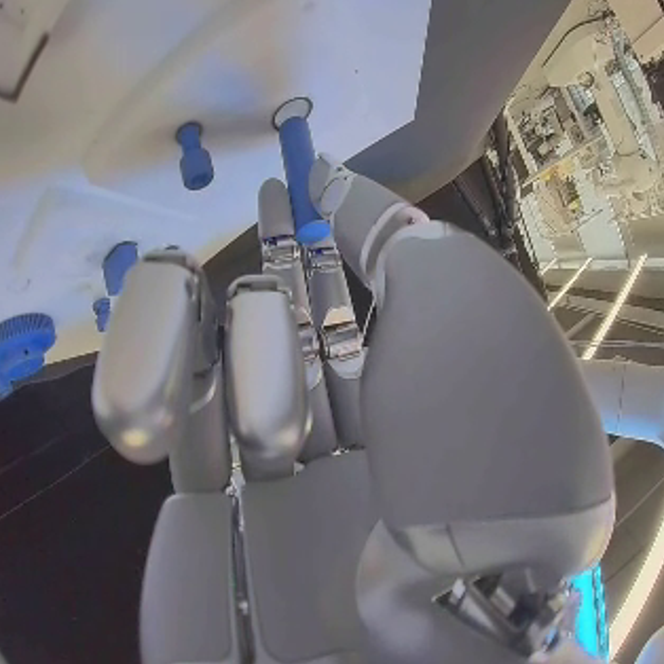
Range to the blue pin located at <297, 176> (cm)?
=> 12.5 cm.
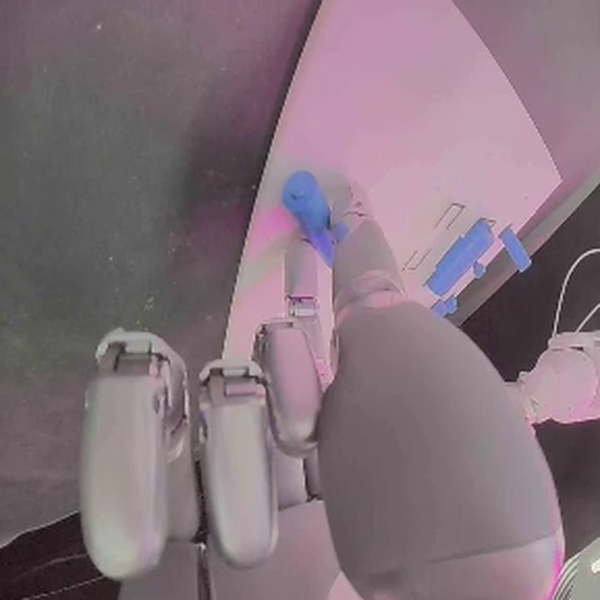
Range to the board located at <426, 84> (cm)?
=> 9.4 cm.
